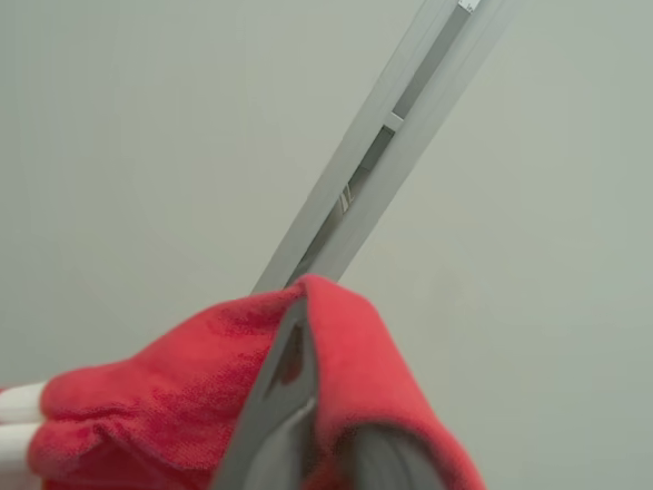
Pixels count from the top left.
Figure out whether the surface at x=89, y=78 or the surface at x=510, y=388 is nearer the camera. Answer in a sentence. From the camera's viewpoint, the closer of the surface at x=510, y=388 and the surface at x=89, y=78 is the surface at x=89, y=78.
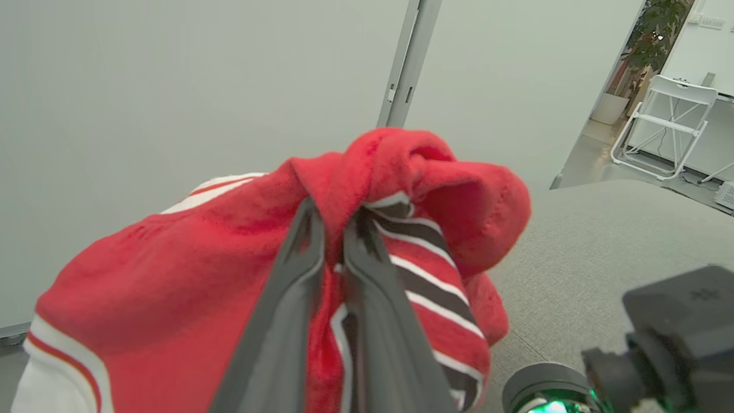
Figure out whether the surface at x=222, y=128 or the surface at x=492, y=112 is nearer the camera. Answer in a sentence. From the camera's viewpoint, the closer of the surface at x=492, y=112 and the surface at x=222, y=128 is the surface at x=222, y=128.
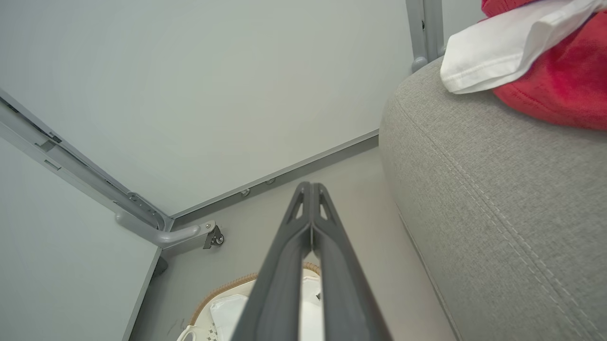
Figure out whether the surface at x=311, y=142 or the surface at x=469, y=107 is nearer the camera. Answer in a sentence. From the camera's viewpoint, the closer of the surface at x=469, y=107 and the surface at x=311, y=142 is the surface at x=469, y=107.
